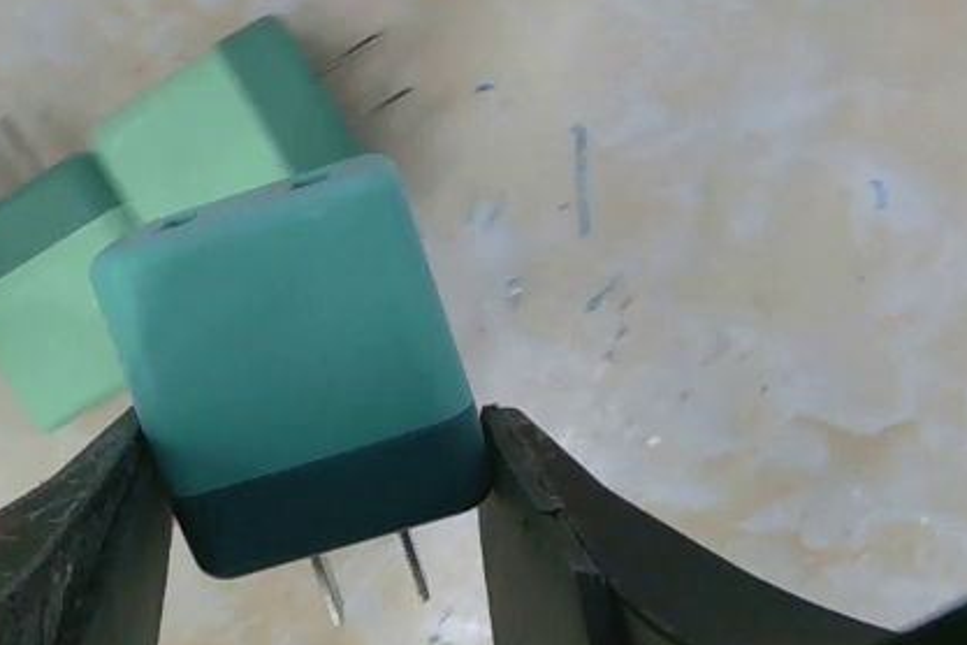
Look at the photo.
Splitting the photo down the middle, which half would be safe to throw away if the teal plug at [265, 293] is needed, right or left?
right
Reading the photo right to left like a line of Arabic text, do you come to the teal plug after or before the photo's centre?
after
